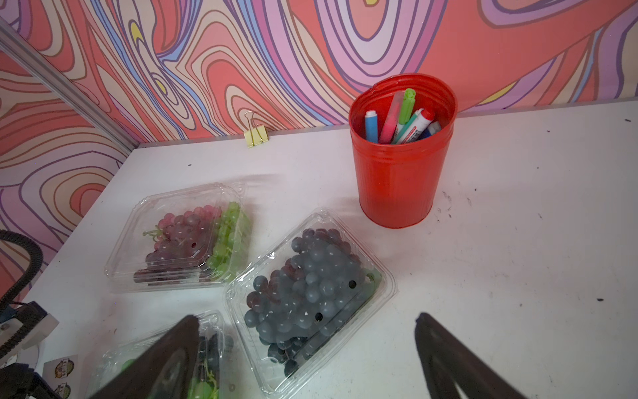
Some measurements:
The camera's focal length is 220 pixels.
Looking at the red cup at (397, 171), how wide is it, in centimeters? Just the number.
10.6
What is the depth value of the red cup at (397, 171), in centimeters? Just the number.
23.5
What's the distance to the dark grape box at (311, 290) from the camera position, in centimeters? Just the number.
24.7
